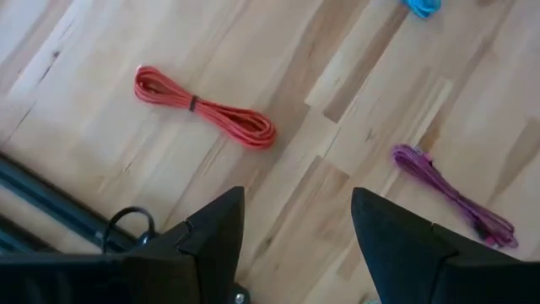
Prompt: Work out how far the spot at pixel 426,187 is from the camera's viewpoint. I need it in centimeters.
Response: 30.8

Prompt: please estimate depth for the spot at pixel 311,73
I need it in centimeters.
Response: 30.4

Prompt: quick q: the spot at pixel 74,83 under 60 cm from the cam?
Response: Yes

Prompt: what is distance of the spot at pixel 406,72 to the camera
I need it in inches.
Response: 12.2

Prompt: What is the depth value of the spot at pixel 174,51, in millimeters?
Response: 296

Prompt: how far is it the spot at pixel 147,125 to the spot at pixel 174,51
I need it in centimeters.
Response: 8.5

